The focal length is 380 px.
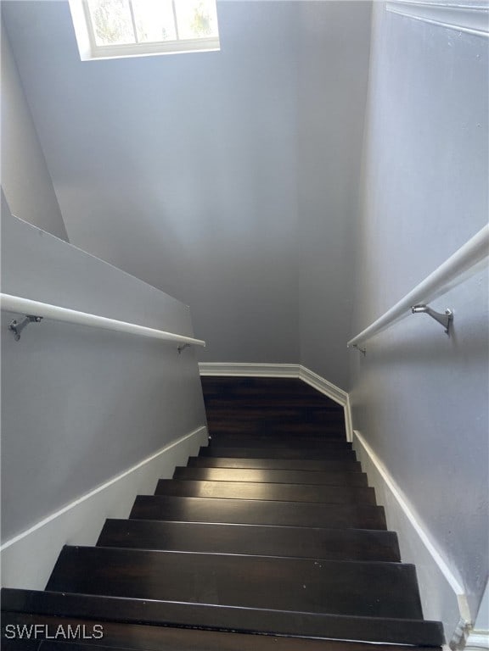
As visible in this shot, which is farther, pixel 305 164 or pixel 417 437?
pixel 305 164

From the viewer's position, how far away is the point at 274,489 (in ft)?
6.41

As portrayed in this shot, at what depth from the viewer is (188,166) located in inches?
135

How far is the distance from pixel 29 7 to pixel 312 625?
3982 mm

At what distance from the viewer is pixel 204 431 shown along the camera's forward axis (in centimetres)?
318

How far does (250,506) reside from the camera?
5.49ft

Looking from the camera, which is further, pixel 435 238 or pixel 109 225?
pixel 109 225

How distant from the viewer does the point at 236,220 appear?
146 inches

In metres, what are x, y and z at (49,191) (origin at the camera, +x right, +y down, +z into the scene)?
(-1.85, -1.27, 3.60)

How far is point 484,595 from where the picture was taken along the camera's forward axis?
0.77 m

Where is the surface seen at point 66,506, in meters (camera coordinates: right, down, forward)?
(-0.58, 0.59, 1.24)

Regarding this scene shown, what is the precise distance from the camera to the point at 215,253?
4.00m

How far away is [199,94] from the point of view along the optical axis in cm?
305

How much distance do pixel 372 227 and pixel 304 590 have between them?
1768mm

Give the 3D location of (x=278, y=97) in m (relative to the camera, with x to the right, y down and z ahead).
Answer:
(0.27, -1.81, 3.00)

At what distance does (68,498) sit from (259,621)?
72 centimetres

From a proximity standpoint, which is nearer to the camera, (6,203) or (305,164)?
(6,203)

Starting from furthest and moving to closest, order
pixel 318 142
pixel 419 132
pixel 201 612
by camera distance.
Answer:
pixel 318 142
pixel 419 132
pixel 201 612

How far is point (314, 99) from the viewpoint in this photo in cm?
269

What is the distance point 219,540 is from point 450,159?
1429 mm

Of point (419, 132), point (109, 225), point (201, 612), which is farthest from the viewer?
point (109, 225)

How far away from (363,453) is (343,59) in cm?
241

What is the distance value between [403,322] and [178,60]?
2.75 m
